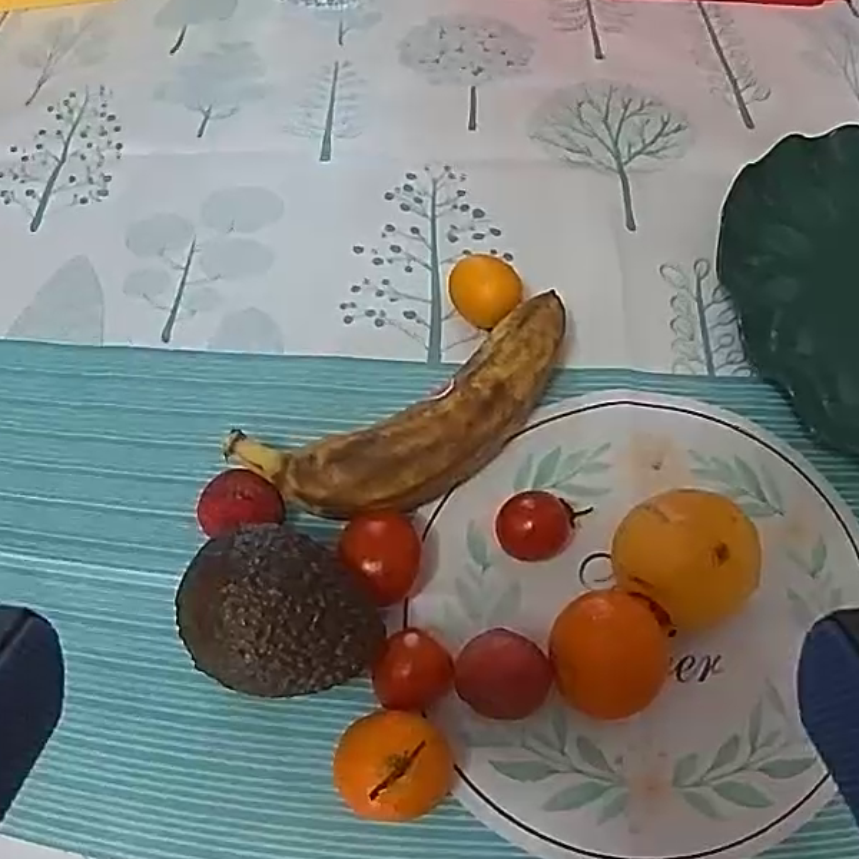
Which of the two gets the smaller horizontal pixel coordinate, the small yellow fruit @ (683, 550) or the avocado @ (278, 614)? Answer: the avocado
Pushing it away from the image centre, which direction does the small yellow fruit @ (683, 550) go: left or right? Answer: right
For someone behind the camera facing the same way, is the floral plate @ (683, 789) on their left-hand side? Answer: no
Which side of centre, right or left, is the only one the part of the floral plate @ (683, 789) is absent from? Answer: left
